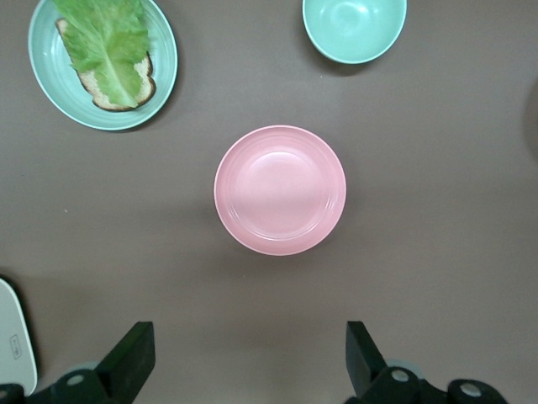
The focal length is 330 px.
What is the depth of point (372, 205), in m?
0.52
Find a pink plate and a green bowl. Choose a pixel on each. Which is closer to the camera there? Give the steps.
Pink plate: at (281, 180), depth ~ 51.0 cm
Green bowl: at (351, 31), depth ~ 45.8 cm
Comparison: 45.8 < 51.0
Closer: green bowl
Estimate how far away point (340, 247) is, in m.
0.54
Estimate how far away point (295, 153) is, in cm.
50.0
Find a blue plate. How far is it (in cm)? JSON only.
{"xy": [56, 77], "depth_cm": 45.9}
